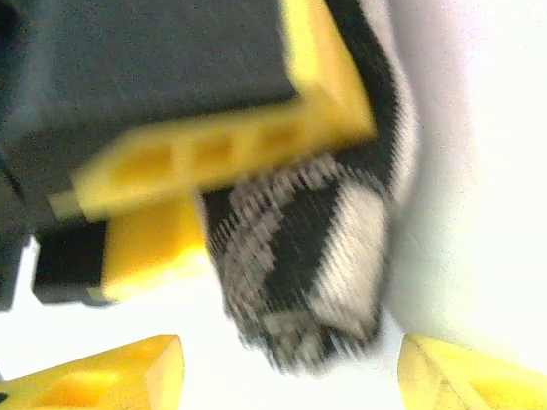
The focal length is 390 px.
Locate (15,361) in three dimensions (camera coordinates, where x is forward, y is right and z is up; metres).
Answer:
(0.311, -0.206, -0.125)

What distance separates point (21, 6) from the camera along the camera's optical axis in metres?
0.07

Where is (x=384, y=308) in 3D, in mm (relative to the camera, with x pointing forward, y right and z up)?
(104, 30, -28)

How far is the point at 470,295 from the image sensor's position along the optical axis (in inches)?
3.52

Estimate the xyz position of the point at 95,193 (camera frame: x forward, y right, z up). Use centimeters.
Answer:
(6.8, -3.0, 0.2)

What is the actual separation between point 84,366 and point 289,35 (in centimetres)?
7.1

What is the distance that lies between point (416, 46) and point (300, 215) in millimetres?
64

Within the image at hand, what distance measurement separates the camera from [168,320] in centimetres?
17.4

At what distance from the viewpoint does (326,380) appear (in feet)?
0.37

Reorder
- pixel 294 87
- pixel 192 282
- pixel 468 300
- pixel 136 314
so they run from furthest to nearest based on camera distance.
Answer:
pixel 136 314, pixel 192 282, pixel 468 300, pixel 294 87

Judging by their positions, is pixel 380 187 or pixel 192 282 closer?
pixel 380 187

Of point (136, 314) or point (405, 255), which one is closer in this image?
point (405, 255)

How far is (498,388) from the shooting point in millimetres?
69

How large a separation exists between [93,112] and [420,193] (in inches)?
3.12

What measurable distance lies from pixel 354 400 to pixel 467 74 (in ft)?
0.30

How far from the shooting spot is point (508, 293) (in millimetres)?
84

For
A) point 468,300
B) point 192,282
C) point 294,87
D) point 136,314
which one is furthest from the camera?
point 136,314

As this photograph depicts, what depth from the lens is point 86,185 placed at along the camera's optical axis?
0.215 ft

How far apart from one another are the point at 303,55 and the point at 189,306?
0.420 ft

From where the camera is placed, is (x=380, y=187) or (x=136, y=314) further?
(x=136, y=314)

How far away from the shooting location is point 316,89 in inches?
2.51

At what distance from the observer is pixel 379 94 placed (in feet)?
0.28
